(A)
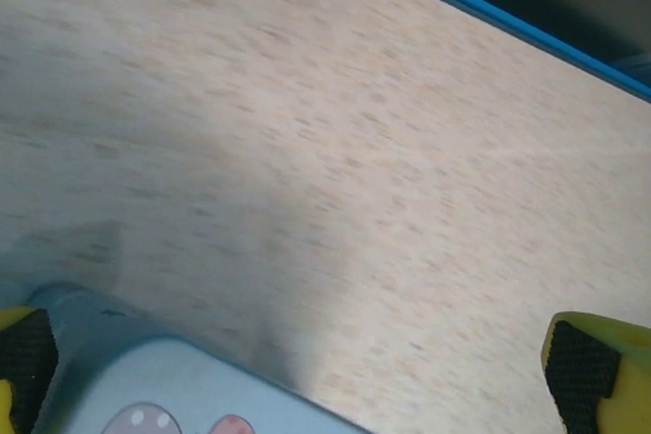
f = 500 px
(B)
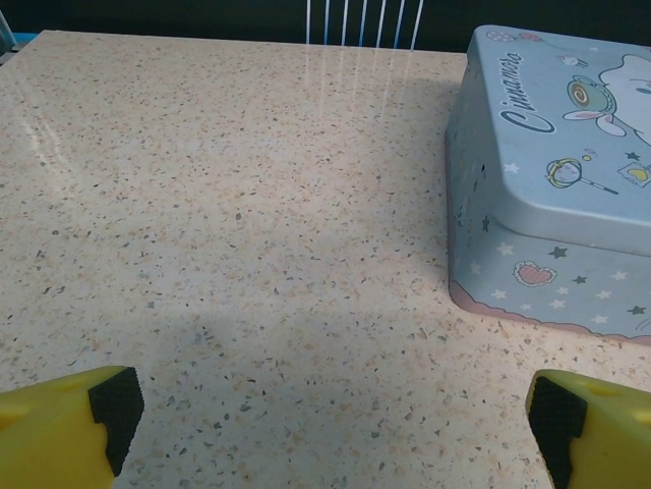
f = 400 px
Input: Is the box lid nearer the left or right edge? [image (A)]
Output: left
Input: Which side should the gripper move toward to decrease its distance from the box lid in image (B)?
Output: right
